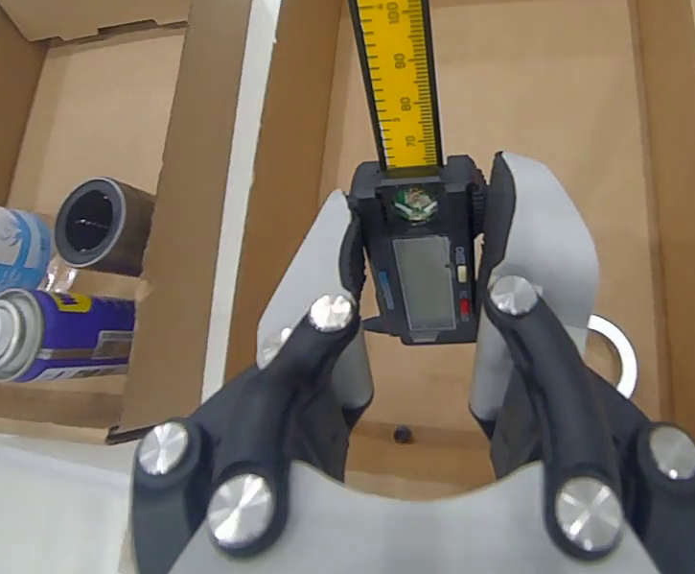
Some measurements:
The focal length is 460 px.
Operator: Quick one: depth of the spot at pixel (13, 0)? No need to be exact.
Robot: 36 cm
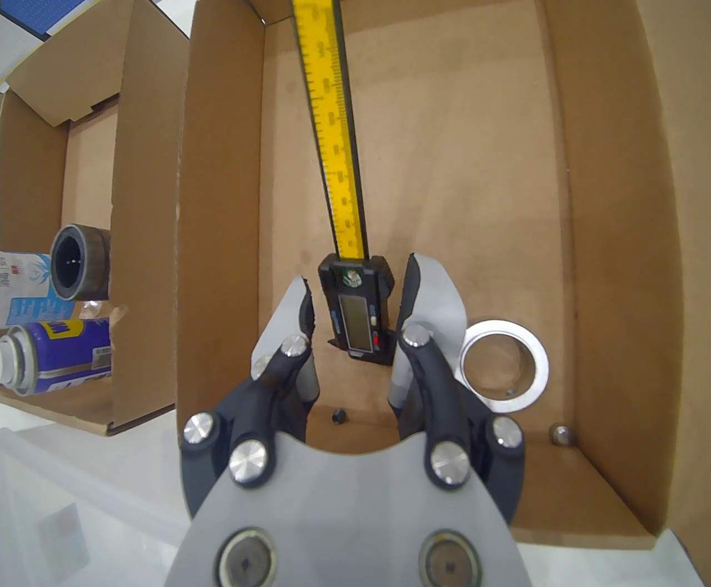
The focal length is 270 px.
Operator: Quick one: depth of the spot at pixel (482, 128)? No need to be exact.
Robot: 16 cm
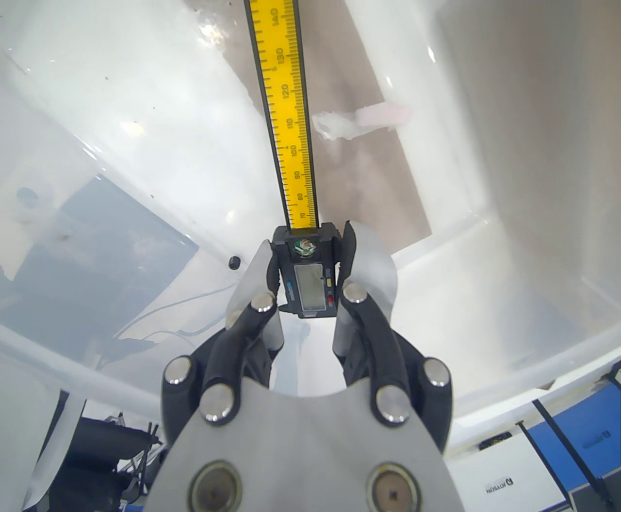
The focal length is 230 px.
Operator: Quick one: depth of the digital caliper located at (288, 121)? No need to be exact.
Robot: 8 cm
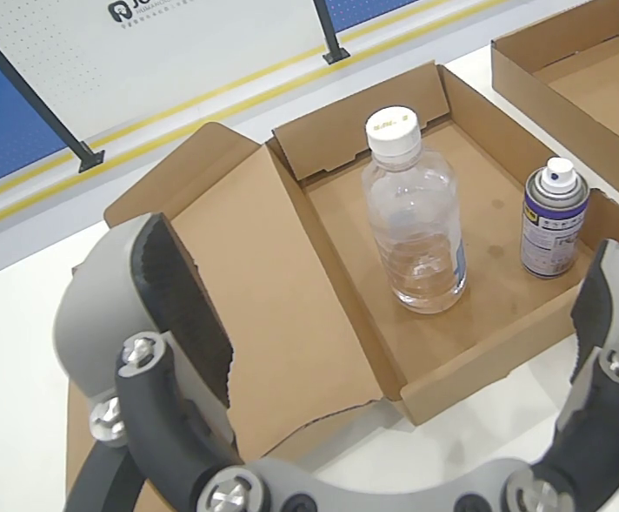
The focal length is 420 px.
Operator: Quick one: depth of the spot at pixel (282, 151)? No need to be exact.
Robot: 47 cm
